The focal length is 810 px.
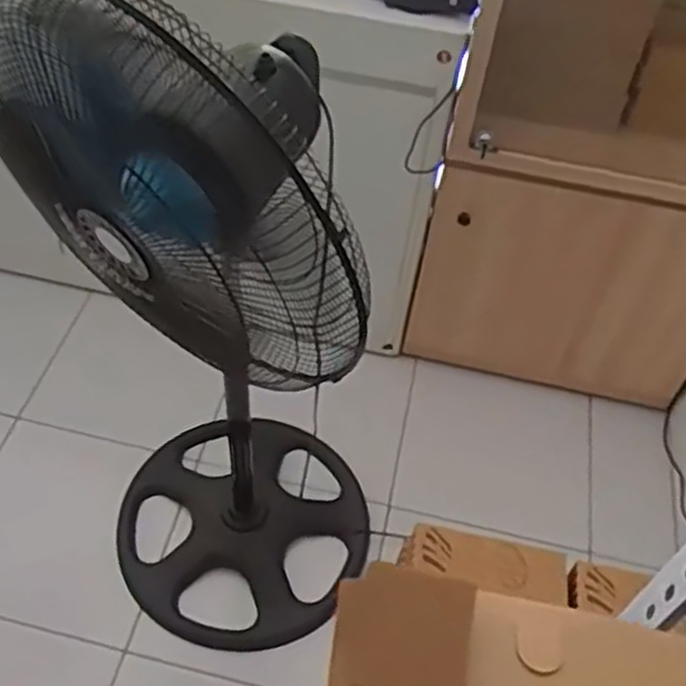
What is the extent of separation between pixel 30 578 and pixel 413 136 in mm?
1077

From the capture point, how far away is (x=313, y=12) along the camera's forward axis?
55.37 inches

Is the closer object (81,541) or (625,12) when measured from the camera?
(625,12)

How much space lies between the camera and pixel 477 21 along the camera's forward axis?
131.1cm

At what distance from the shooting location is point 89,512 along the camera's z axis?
5.194 feet

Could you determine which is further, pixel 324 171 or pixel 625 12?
pixel 625 12

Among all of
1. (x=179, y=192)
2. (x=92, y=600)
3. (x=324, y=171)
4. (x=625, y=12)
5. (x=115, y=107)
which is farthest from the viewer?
(x=92, y=600)

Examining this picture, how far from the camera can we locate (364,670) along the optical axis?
1.119 ft

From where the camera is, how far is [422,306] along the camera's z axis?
174.5 cm

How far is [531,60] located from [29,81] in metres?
0.951

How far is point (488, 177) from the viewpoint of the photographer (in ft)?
4.815

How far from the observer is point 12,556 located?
1.527 m

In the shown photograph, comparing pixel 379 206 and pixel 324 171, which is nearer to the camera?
pixel 324 171

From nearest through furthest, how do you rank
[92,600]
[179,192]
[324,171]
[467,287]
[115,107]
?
[115,107], [179,192], [324,171], [92,600], [467,287]

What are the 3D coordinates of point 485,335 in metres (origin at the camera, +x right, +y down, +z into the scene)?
(0.308, -0.017, 1.770)

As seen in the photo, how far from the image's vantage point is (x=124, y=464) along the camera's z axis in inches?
65.50

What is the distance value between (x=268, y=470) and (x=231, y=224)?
87.1cm

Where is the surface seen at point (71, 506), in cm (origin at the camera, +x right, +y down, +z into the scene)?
(-53.5, 32.3, 158.6)

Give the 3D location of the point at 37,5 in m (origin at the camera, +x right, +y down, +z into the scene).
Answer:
(-0.231, -0.256, 0.600)

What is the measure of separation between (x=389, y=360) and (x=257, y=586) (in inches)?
24.39

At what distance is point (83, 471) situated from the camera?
64.65 inches

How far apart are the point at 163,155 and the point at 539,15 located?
82.3 cm

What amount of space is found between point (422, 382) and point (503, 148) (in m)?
0.617
